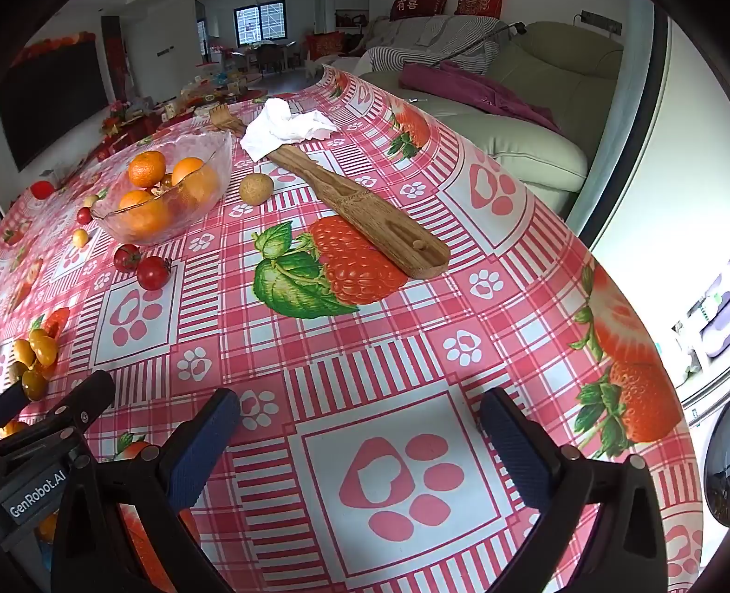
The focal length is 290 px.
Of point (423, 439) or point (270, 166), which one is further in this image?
point (270, 166)

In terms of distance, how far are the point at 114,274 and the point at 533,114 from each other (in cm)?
91.9

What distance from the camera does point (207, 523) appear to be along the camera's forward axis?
0.241 feet

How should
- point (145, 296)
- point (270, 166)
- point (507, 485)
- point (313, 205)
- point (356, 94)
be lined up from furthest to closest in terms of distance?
point (356, 94) → point (270, 166) → point (313, 205) → point (145, 296) → point (507, 485)

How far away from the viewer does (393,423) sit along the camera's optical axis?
0.106 metres

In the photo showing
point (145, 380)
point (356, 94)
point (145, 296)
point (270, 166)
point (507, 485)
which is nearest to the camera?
point (507, 485)

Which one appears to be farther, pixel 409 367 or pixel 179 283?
pixel 179 283

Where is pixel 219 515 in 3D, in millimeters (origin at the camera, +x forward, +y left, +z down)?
(77, 57, 85)

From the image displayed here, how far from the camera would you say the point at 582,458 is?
2.11 inches

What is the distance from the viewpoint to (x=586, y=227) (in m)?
0.544

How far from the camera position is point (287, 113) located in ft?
0.769

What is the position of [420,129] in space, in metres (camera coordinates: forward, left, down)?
(0.204, -0.046, -0.138)

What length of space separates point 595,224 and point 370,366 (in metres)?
0.714

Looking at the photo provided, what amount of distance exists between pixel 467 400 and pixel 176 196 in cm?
19.8

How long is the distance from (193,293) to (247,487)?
10.9 cm

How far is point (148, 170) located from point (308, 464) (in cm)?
24.7

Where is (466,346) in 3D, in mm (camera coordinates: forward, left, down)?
(126, -48, 23)

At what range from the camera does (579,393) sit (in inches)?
3.89

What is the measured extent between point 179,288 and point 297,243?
0.258 ft

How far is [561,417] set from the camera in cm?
9.8

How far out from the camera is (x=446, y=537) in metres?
0.076

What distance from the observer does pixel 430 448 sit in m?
0.099

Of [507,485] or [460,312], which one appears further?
[460,312]
